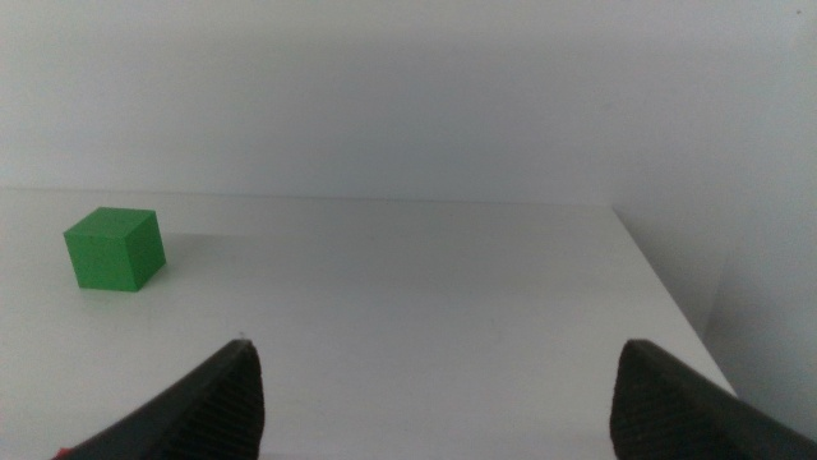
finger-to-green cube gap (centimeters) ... 42
